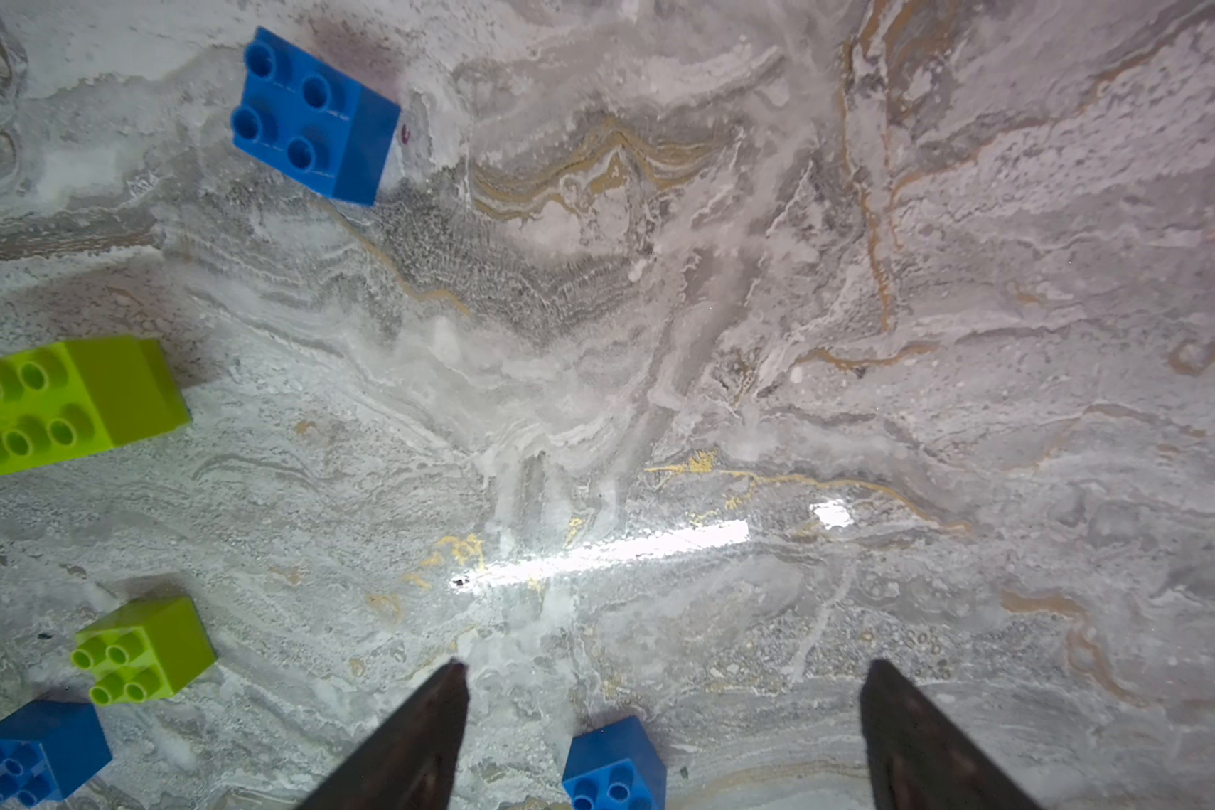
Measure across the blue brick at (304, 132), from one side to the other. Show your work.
Actual size ≈ 3.2 cm
Opposite edges: (283, 172), (339, 71)
Size in pixels = √((339 − 283)² + (172 − 71)²) = 115 px
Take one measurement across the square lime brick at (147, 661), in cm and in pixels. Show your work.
Actual size ≈ 3.9 cm
Opposite edges: (120, 608), (165, 697)
Size in pixels = √((165 − 120)² + (697 − 608)²) = 100 px
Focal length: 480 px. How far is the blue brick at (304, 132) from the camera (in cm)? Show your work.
Depth = focal length × actual size / size in pixels = 480 × 3.2 / 115 = 13.4 cm
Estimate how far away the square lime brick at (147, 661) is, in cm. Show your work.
Depth = focal length × actual size / size in pixels = 480 × 3.9 / 100 = 18.7 cm
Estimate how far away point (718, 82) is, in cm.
14.6
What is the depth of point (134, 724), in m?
0.23
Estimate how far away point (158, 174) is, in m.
0.16
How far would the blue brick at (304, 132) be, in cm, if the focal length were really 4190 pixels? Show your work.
Depth = focal length × actual size / size in pixels = 4190 × 3.2 / 115 = 116.6 cm
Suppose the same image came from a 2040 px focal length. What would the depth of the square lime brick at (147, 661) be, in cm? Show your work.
Depth = focal length × actual size / size in pixels = 2040 × 3.9 / 100 = 79.6 cm
